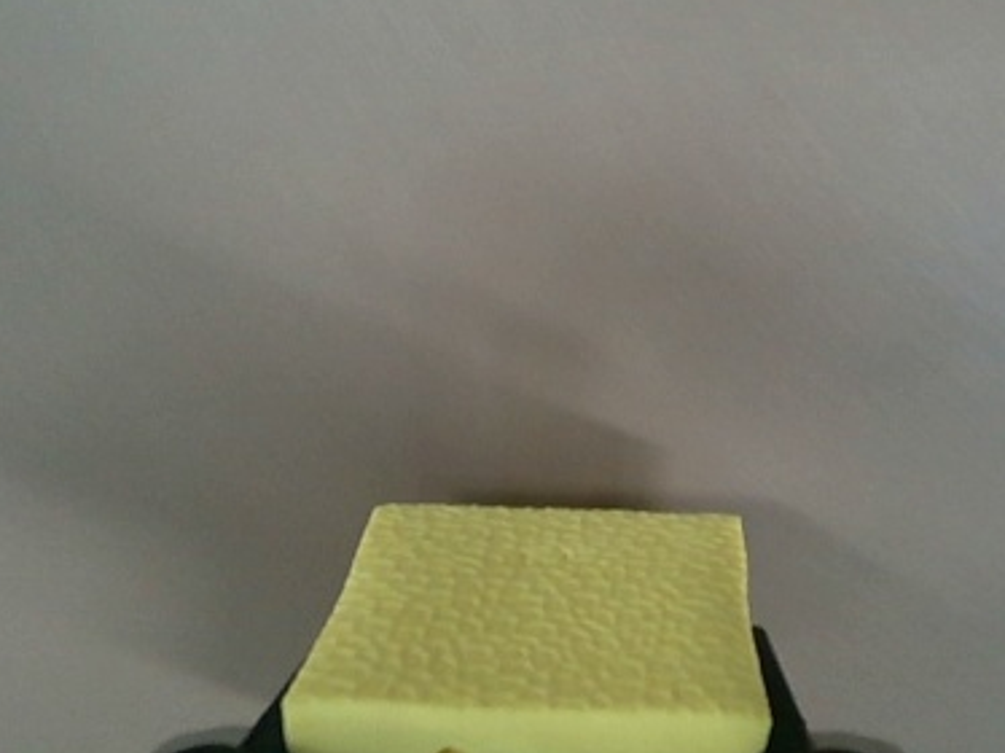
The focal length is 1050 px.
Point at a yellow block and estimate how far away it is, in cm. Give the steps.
Pixel: (528, 711)
Opposite edges: (286, 730), (767, 730)
Apparent size = 767 - 286 = 481 px
Actual size ~ 5.7 cm
Depth = focal length * actual size / apparent size = 1050 * 5.7 / 481 = 12.4 cm
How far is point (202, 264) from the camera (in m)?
0.186
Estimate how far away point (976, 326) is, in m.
0.191
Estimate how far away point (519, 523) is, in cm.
16.0
